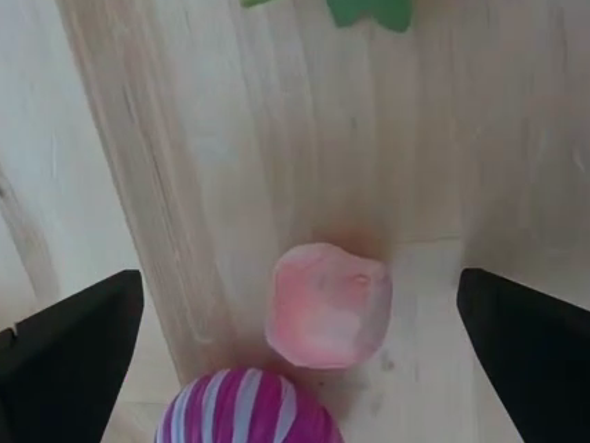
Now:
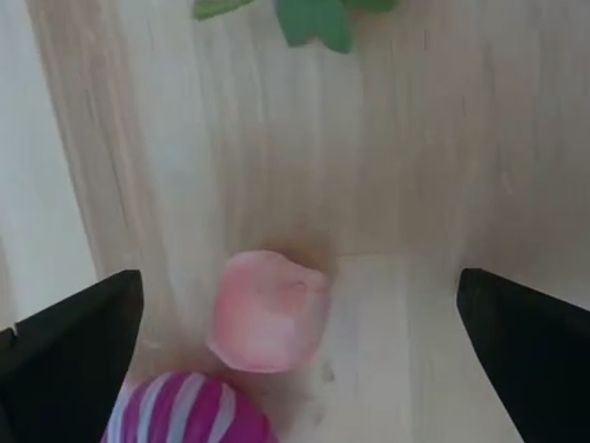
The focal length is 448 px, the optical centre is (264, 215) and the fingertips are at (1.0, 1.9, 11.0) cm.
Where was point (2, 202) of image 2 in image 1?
[44, 206]
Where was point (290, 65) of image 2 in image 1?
[339, 46]
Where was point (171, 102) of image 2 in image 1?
[213, 93]
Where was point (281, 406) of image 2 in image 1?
[338, 397]
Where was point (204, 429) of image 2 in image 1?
[268, 427]
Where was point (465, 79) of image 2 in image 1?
[535, 53]
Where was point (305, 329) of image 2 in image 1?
[368, 323]
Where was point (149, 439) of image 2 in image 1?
[214, 438]
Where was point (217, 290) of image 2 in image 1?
[272, 286]
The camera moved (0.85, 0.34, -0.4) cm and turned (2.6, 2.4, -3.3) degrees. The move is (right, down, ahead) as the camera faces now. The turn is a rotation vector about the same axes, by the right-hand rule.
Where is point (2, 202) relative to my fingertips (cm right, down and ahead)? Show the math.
Same point in image 1: (44, 206)
Lens distortion: small
Corrected for the turn = (44, 206) rotated by (-2.6, -2.4, 3.3) degrees = (21, 213)
Shift in x = 21 - 2 = 19 px
Pixels from centre = 21 - 264 = -243 px
Depth = (focal length × move right - pixels from centre × move ahead) / shift = (448 × 0.85 - (-243) × (-0.4)) / 19 = (380.8 - 97.2) / 19 = 283.6 / 19 = 14.9 cm
Right of the camera = (x - centre x) × depth / focal length = (2 - 264) × 14.9 / 448 = -8.7 cm
Down from the camera = (y - centre y) × depth / focal length = (202 - 215) × 14.9 / 448 = -0.4 cm
Offset = (right, down, depth) - fingertips = (-8.7, -0.4, 14.9) - (1.0, 1.9, 11.0) = (-9.7, -2.3, 3.9) cm
Between the fingers? no
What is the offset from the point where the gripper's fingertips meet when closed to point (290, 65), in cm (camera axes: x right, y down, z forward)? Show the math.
Same point in image 1: (339, 46)
Lens distortion: small
Corrected for the turn = (339, 46) rotated by (-2.6, -2.4, 3.3) degrees = (328, 74)
Shift in x = 328 - 290 = 38 px
Pixels from centre = 328 - 264 = 64 px
Depth = (focal length × move right - pixels from centre × move ahead) / shift = (448 × 0.85 - 64 × (-0.4)) / 38 = (380.8 - (-25.6)) / 38 = 406.4 / 38 = 10.7 cm
Right of the camera = (x - centre x) × depth / focal length = (290 - 264) × 10.7 / 448 = 0.6 cm
Down from the camera = (y - centre y) × depth / focal length = (65 - 215) × 10.7 / 448 = -3.6 cm
Offset = (right, down, depth) - fingertips = (0.6, -3.6, 10.7) - (1.0, 1.9, 11.0) = (-0.4, -5.5, -0.3) cm
Between the fingers? no
